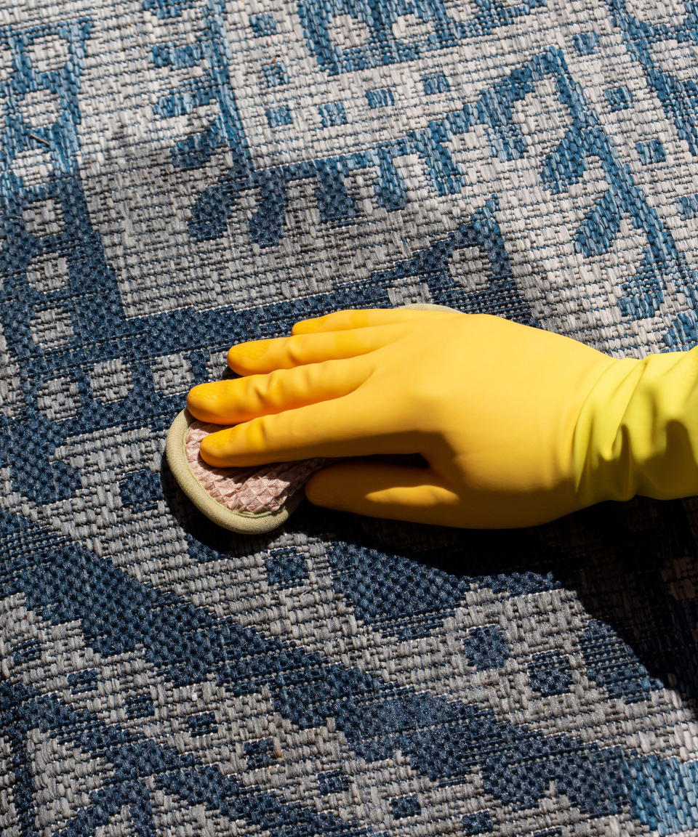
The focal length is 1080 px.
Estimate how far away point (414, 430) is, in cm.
41.6
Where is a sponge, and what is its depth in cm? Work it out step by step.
Location: (246, 484)
Opposite edges: (185, 491), (451, 308)
Size in the image = sqrt((451 - 185)**2 + (491 - 308)**2) = 323 px
Real size ~ 13.0 cm
Distance = focal length * real size / size in the image = 1080 * 13.0 / 323 = 43.5 cm
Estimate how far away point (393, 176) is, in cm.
47.3
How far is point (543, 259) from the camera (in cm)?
46.6
